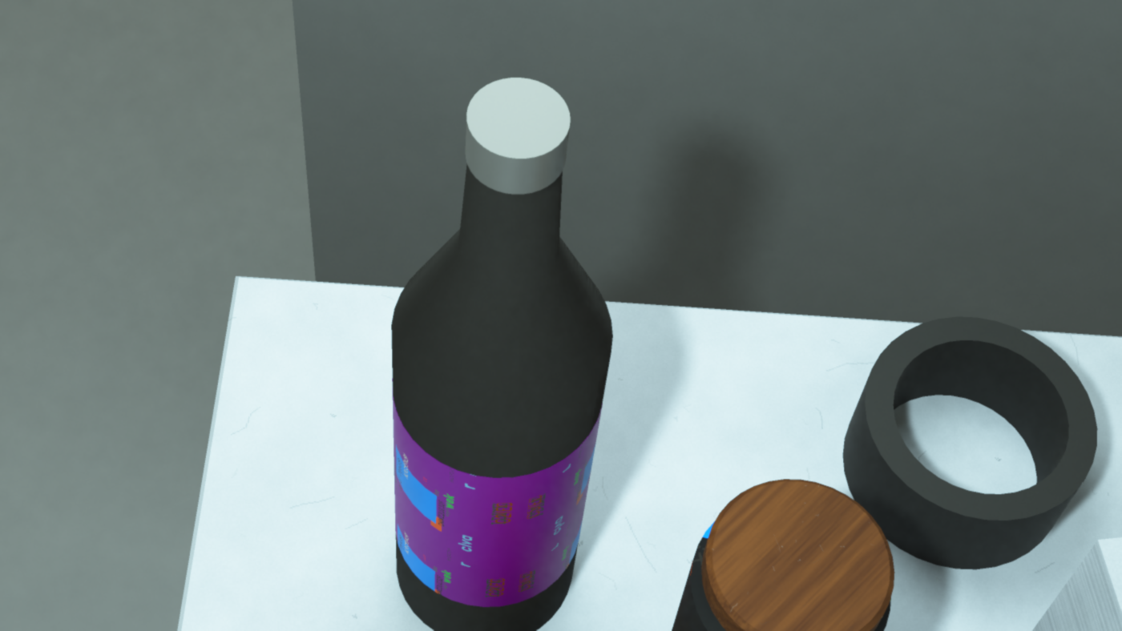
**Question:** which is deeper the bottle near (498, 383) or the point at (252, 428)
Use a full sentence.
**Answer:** Seen from the camera, of the bottle near (498, 383) and the point at (252, 428) the further one is the point at (252, 428).

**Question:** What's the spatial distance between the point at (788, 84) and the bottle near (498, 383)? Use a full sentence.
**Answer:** distance from the point at (788, 84) to the bottle near (498, 383) is roughly 578 millimeters

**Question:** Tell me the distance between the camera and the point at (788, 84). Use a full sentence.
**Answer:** Looking through the camera, the point at (788, 84) is about 1115 millimeters away.

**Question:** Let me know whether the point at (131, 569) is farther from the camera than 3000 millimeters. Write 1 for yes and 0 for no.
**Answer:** 0

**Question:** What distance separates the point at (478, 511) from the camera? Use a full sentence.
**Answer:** The distance from the camera to the point at (478, 511) is 648 millimeters.

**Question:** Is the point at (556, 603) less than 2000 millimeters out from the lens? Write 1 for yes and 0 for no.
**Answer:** 1

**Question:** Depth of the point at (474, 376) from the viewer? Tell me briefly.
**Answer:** The point at (474, 376) is at a depth of 586 millimeters.

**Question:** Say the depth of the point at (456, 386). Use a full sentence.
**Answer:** The estimated depth of the point at (456, 386) from the camera is 590 millimeters.

